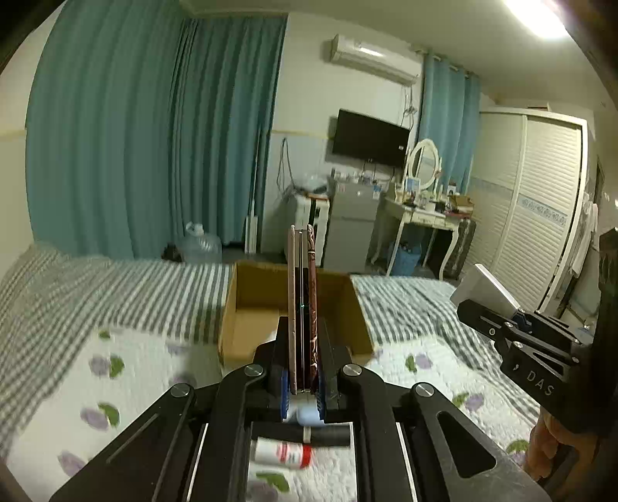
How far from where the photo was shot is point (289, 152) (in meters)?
1.953

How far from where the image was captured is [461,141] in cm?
190.4

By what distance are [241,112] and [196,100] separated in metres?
0.450

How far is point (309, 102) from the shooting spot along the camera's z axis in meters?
1.751

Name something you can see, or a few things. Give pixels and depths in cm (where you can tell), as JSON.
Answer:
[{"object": "wardrobe", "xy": [541, 212]}, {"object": "pale blue case", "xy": [306, 415], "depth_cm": 29.7}, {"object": "red cap", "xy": [306, 456], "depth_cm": 24.7}, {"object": "open cardboard box", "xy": [251, 304], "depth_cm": 47.0}, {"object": "black case", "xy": [328, 436], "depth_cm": 27.9}]

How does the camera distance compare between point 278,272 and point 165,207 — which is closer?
point 278,272

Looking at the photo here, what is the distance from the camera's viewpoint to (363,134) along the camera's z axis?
1853mm

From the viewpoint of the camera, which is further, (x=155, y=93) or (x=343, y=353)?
(x=155, y=93)

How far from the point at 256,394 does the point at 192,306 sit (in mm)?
428

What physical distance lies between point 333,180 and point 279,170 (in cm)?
53.3

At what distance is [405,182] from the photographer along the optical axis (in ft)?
6.636

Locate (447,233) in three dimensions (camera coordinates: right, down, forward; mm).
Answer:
(1517, -323, 2081)

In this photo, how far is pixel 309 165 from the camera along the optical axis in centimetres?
201.8

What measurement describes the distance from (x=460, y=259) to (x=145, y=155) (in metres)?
3.048

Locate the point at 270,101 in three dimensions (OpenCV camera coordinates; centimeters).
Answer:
(-25.8, -143.2, 172.1)

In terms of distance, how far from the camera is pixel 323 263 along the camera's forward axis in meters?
2.023

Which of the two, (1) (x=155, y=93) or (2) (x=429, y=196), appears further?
(2) (x=429, y=196)

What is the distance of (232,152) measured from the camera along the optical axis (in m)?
1.918
